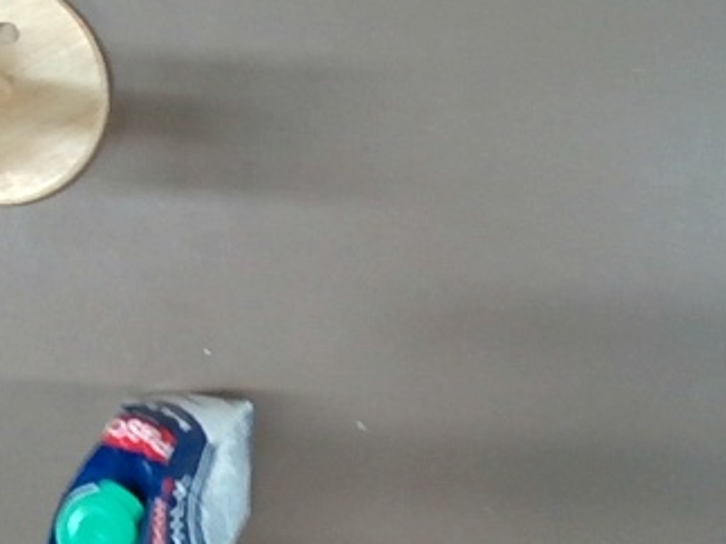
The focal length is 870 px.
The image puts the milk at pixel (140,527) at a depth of 32.7 cm.
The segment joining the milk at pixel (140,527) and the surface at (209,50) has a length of 28.4 cm.
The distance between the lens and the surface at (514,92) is 51.2 cm.
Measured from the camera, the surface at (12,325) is 50.2 cm away.
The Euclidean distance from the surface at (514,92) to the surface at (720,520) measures 28.8 cm.
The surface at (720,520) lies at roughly 53.2 cm from the camera.
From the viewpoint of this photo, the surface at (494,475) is 52.3 cm away.
